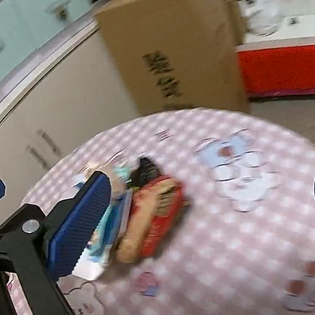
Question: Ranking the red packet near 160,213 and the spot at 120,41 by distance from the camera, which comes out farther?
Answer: spot at 120,41

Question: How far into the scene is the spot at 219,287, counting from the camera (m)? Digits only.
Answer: 0.233

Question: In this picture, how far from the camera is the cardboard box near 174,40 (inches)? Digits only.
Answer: 32.9

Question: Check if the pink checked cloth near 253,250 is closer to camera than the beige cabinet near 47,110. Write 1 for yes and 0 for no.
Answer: 1

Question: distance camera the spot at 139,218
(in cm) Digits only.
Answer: 26.0

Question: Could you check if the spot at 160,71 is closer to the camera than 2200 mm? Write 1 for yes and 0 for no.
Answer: 1

